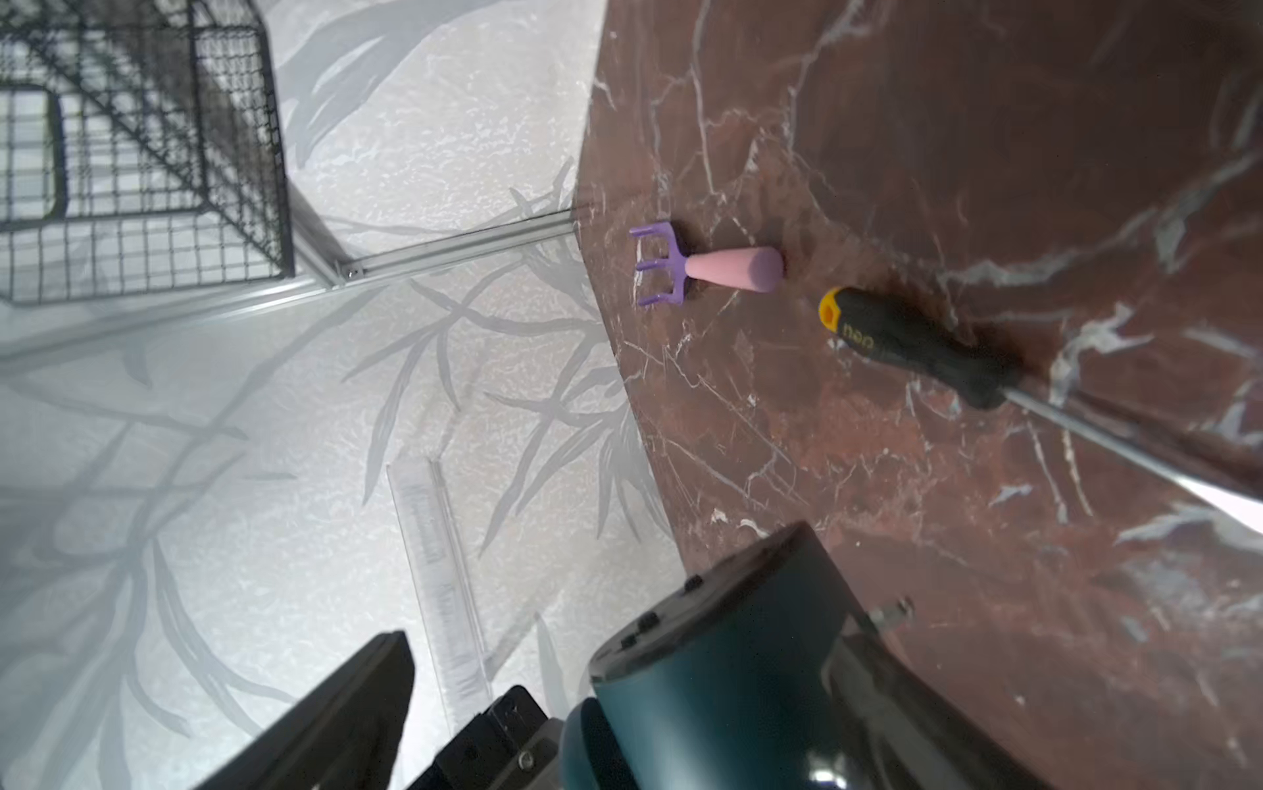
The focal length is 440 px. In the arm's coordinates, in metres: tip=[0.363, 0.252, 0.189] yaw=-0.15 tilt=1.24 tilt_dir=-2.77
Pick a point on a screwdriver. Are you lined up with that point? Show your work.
Screwdriver: pixel (917, 347)
Where the gripper would land, going straight down: (1182, 388)
Error right in the image ≈ -0.058 m
Error up in the image ≈ -0.035 m (measured in the arm's xy plane; from this camera angle, the point appears above the landing spot)
Image right, in the arm's axes = (cos(yaw), sin(yaw)) = (cos(-0.15), sin(-0.15)) = (0.989, -0.149)
Image up, in the arm's axes = (-sin(yaw), cos(yaw)) = (0.149, 0.989)
Move = error right · image right + error up · image up = -0.058 · (0.989, -0.149) + (-0.035) · (0.149, 0.989) = (-0.063, -0.026) m
Goal = tip + move = (0.363, 0.252) + (-0.063, -0.026) = (0.300, 0.226) m
Distance to move = √((-0.063)² + (-0.026)²) = 0.068 m
Lined up (within 0.02 m)? 0.068 ≥ 0.02, so no
